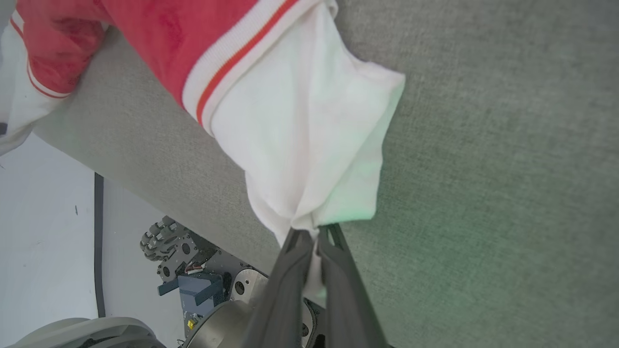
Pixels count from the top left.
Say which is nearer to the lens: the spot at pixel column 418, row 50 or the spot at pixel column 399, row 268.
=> the spot at pixel column 418, row 50
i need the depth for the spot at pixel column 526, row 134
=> 9.1 centimetres
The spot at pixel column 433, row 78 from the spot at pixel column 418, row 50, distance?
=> 1.4 centimetres
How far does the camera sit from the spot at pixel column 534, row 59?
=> 8.6 centimetres
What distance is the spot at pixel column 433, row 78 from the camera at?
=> 10.2 centimetres
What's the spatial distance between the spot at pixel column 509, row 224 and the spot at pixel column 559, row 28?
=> 7.7 centimetres
